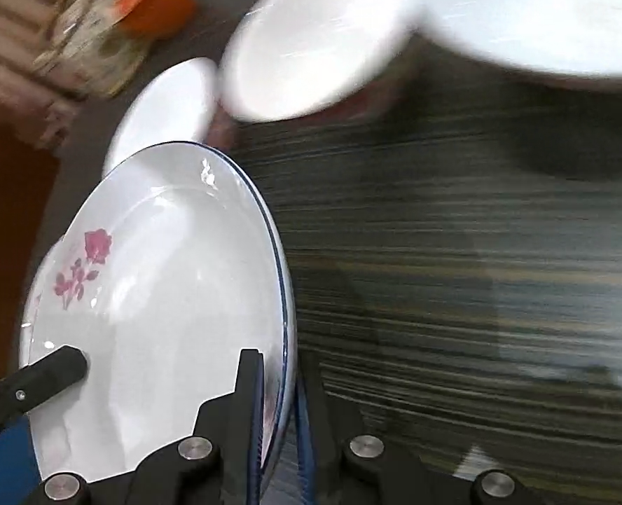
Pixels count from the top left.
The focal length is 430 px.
> How far away from the viewer does the point at (2, 288) sit? Reply in plain English.
It's about 88 centimetres away.
> What's the straight distance from the point at (134, 77) over to the point at (489, 206)? Reply in plain English.
About 44 centimetres.
> How far away does the point at (489, 206) sit from the point where this was shot? Reply in plain English.
Maybe 17 centimetres.
> Distance from camera to the point at (108, 47) minus distance to the point at (334, 368): what is it? Reply in plain English.
Looks like 22 centimetres.
> Need depth of the point at (134, 77) from the camera. Reply in plain English.
It's about 45 centimetres away.
